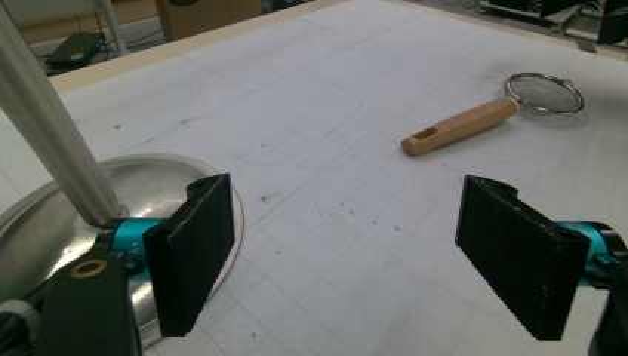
- What's the camera depth reading for the point at (64,232)?
A. 3.8 inches B. 2.0 inches C. 1.1 inches D. 7.1 inches
- D
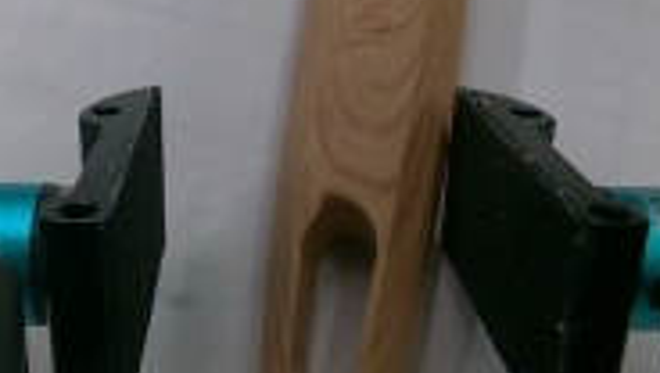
- What's the camera depth reading for the point at (489,5)?
A. 41.0 inches B. 10.3 inches C. 20.5 inches D. 5.1 inches
- D
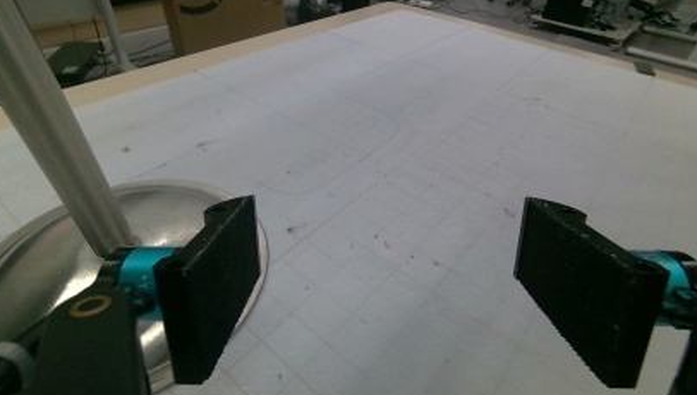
- What's the camera depth reading for the point at (9,126)?
A. 18.0 inches B. 11.9 inches C. 7.9 inches
- B
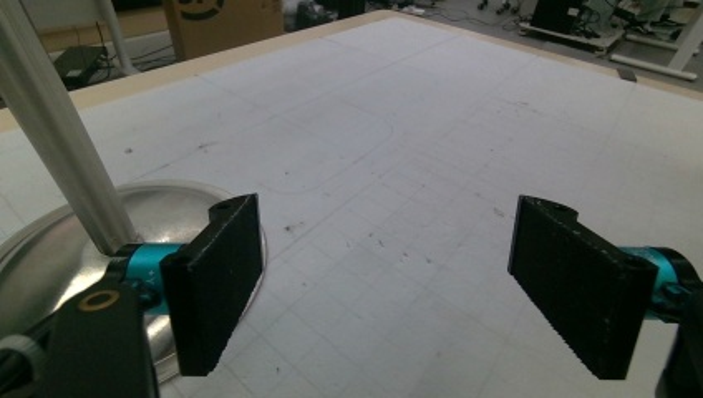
- What's the camera depth reading for the point at (349,126)?
A. 56.6 inches B. 27.4 inches C. 13.2 inches D. 117.1 inches
- C
